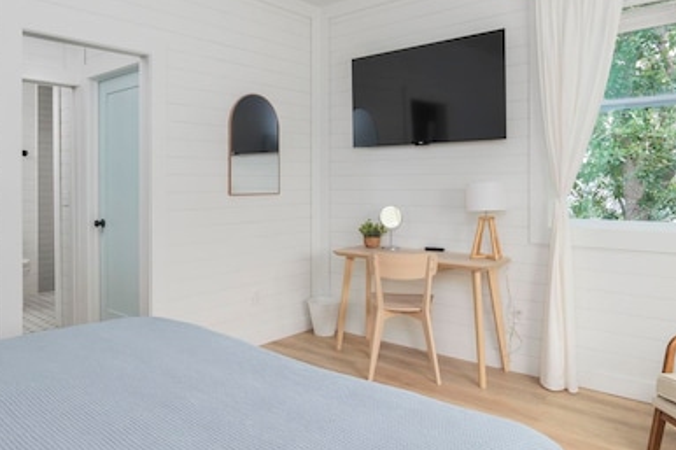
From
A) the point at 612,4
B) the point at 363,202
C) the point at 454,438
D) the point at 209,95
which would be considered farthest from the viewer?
the point at 363,202

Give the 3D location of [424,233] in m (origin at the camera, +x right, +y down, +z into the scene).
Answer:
(0.62, 0.05, 3.96)

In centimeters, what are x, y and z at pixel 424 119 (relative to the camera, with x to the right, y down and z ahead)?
(60, -75, 380)

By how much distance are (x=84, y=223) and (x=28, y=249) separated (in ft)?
6.27

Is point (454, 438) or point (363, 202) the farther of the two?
point (363, 202)

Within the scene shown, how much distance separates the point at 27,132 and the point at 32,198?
71cm

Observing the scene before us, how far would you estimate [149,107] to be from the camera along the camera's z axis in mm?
3254

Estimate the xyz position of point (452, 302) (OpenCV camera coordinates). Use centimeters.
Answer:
(78, 52, 385)

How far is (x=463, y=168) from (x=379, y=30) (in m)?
1.29

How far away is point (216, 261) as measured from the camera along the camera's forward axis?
3710mm

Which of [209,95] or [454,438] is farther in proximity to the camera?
[209,95]

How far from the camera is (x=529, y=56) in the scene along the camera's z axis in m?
3.43

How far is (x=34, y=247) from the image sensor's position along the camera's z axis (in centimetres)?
563

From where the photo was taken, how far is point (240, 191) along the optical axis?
3859mm

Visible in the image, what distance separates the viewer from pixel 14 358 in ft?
5.39

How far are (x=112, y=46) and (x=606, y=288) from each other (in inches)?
126

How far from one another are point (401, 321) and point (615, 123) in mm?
1956

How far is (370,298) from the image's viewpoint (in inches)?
155

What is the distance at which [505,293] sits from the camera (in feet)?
11.9

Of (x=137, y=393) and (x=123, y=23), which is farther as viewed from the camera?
(x=123, y=23)

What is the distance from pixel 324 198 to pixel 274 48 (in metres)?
1.30

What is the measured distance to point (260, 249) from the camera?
4.04 metres

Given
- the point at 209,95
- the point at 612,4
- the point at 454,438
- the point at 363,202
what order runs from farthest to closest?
the point at 363,202 → the point at 209,95 → the point at 612,4 → the point at 454,438
